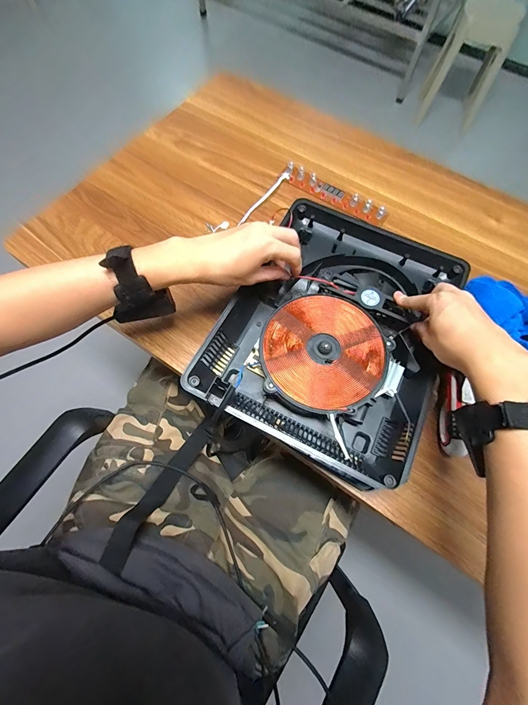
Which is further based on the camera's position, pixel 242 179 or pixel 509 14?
pixel 509 14

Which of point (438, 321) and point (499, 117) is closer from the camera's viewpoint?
point (438, 321)

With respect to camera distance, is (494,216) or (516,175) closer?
(494,216)

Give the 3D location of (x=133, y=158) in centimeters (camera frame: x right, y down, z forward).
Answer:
(-24.0, -35.8, 57.9)

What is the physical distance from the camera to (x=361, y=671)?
379mm

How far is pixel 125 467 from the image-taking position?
1.733 feet

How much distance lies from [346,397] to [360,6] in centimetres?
252.3

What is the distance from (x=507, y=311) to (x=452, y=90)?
7.575ft

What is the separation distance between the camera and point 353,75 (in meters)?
2.013

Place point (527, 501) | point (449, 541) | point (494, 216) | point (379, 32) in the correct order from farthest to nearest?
point (379, 32)
point (494, 216)
point (449, 541)
point (527, 501)

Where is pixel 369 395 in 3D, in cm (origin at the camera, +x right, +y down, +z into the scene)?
(12.5, 5.1, 37.3)

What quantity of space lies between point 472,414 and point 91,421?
50.4 centimetres

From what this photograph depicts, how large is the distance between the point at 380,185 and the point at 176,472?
2.082 ft

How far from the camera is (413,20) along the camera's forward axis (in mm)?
1701

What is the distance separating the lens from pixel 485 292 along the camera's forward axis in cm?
38.4

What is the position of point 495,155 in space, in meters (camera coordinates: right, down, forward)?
(1.542, -1.315, 2.092)

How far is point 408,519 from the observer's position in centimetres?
37.2

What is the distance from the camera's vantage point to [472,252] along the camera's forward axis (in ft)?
1.752

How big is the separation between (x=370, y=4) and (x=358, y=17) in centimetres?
7.8

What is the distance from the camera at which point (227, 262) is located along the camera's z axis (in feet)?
1.157

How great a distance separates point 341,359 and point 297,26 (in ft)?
8.964

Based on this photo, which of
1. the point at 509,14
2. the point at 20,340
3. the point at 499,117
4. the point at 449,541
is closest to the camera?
the point at 20,340

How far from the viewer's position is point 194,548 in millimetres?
462
